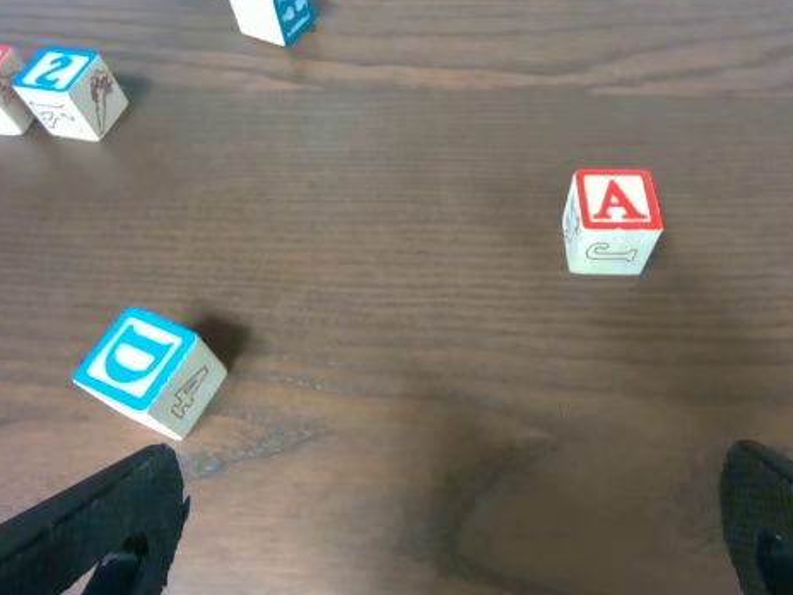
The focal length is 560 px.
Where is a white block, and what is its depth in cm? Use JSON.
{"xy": [279, 21], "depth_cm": 29.5}
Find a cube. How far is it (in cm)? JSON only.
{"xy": [65, 84], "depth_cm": 24.8}
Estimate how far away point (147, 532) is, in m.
0.09
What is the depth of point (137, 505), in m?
0.08
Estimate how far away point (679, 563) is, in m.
0.17
